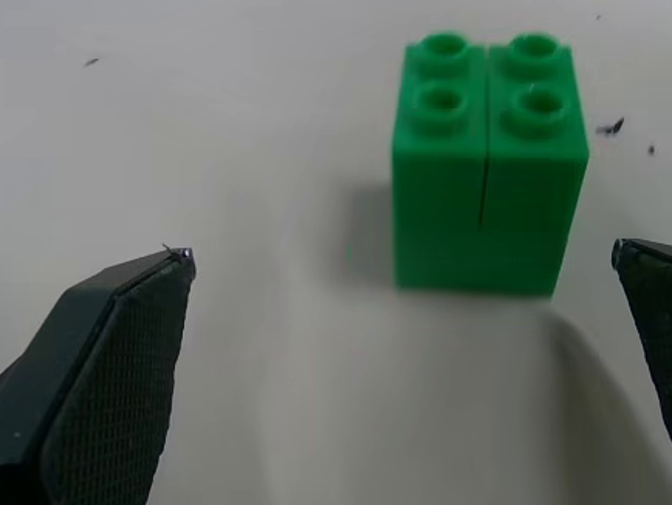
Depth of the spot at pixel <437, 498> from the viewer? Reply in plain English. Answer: Roughly 94mm.
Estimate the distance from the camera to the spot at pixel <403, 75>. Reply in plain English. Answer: Depth: 108mm.
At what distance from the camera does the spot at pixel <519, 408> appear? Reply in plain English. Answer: Its depth is about 103mm.
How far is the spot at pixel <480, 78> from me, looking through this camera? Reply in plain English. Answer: Roughly 106mm.
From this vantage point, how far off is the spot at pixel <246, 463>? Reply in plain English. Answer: That's 100mm.
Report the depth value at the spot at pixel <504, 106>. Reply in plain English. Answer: Its depth is about 100mm.
